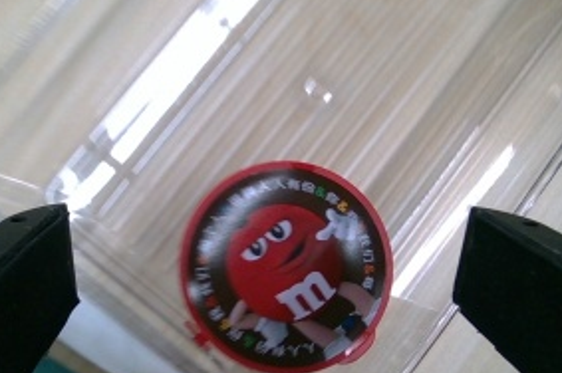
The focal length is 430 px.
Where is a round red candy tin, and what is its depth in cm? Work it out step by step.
Location: (288, 254)
Endpoints: (260, 164), (311, 370)
Size in pixels = √((311 − 260)² + (370 − 164)²) = 212 px
Physical size ≈ 6.2 cm
Depth = focal length × physical size ÷ size in pixels = 430 × 6.2 ÷ 212 = 12.6 cm
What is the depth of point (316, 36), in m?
0.221
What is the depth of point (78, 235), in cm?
21.2
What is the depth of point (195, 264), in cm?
12.7
